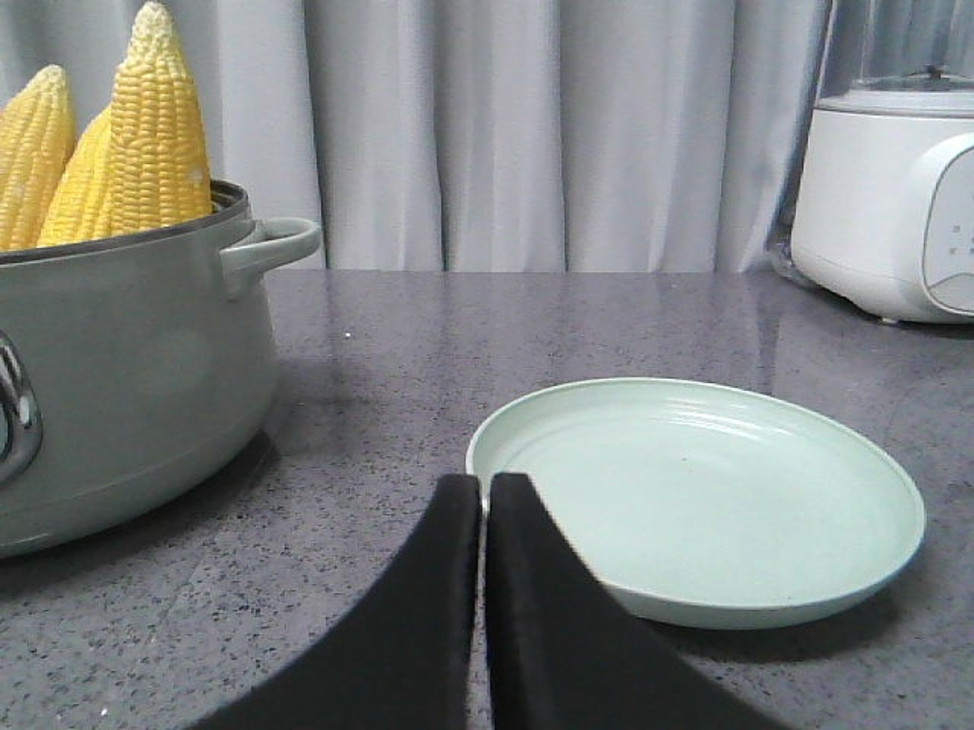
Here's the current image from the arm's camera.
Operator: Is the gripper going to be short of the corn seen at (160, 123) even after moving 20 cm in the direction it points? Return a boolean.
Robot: true
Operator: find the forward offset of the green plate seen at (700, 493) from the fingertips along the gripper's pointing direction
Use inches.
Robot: That'd be 8.3 in.
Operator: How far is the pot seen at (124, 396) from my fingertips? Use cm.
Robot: About 23.6 cm straight-line.
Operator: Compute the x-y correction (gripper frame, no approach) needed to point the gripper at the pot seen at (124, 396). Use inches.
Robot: It's 5.7 in left and 2.3 in down in the gripper's frame.
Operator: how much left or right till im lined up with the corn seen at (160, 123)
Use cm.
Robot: Should be 15.5 cm left.
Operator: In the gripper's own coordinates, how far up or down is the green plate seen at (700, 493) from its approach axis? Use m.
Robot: Go 0.128 m down.
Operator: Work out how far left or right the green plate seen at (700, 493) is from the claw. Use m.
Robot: That's 0.104 m right.
